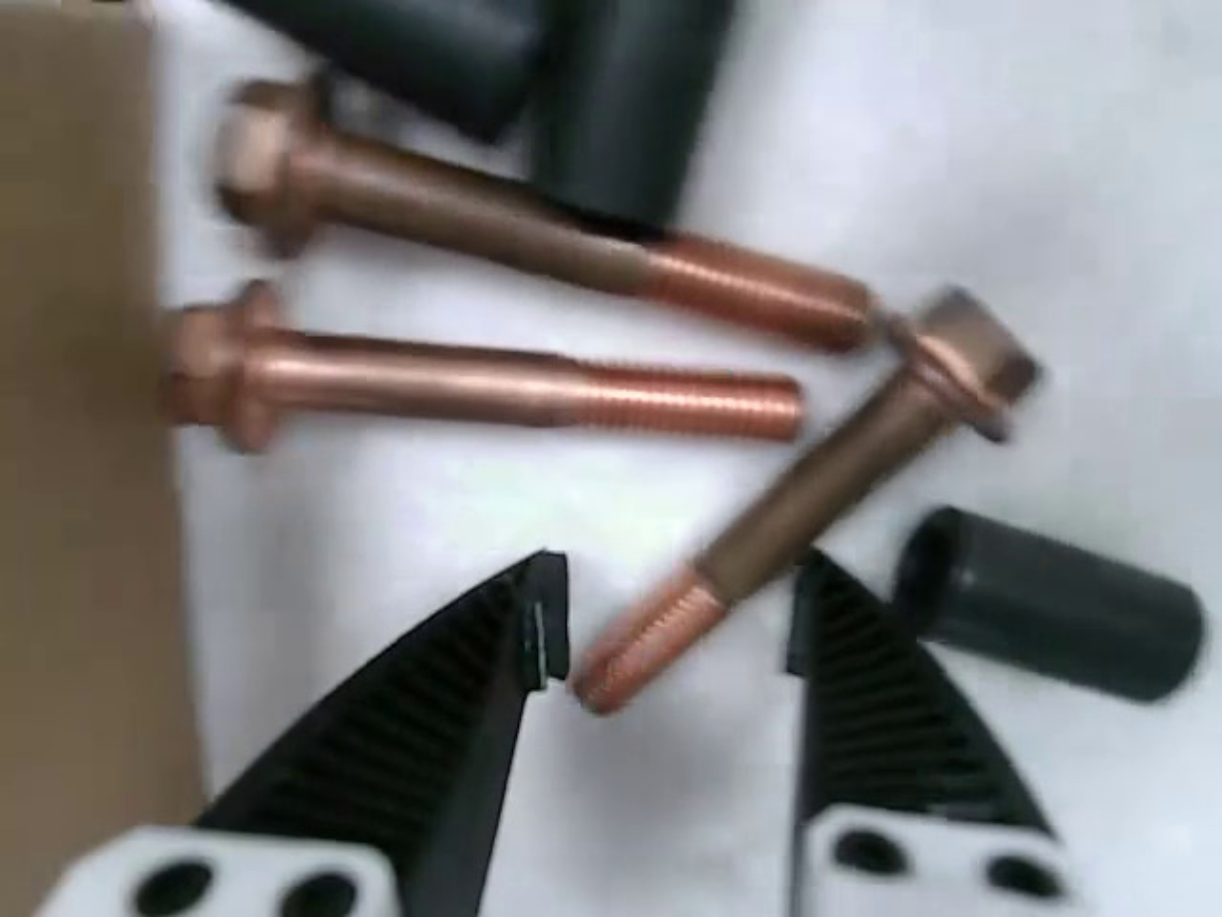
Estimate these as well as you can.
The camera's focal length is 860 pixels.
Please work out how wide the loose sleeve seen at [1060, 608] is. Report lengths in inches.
Best guess: 0.7 in.
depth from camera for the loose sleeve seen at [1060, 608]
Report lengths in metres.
Around 0.114 m.
